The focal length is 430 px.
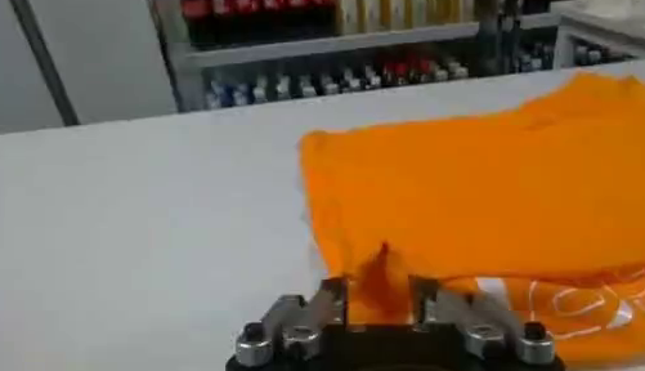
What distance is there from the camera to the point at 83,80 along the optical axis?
1.863 m

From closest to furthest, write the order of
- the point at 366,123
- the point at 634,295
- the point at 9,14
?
the point at 634,295
the point at 366,123
the point at 9,14

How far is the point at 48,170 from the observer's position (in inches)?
19.91

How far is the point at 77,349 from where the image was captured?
0.270m

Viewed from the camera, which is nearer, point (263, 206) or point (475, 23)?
point (263, 206)

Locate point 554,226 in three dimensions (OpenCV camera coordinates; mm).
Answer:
(178, 31, 312)

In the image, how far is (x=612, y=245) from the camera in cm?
28.2

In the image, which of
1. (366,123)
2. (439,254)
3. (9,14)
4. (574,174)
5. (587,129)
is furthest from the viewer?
(9,14)

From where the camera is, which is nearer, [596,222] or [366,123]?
[596,222]

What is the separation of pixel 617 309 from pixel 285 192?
275 millimetres

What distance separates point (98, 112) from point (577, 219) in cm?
202.6

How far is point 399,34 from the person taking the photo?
127.1 cm

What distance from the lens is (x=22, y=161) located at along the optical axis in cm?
53.5

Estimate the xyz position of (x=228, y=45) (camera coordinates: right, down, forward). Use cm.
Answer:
(-27.1, -40.7, 125.8)

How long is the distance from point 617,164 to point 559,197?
0.288 ft

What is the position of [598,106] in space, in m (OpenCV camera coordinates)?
(0.334, -0.096, 0.487)

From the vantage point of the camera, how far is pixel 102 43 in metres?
1.795

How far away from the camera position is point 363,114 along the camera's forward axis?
0.550 m

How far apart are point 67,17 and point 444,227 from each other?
192.3 centimetres

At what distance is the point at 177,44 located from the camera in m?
1.214

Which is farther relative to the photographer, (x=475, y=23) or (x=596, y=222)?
(x=475, y=23)

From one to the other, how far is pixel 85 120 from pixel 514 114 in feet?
6.379

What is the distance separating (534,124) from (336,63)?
1.135 m
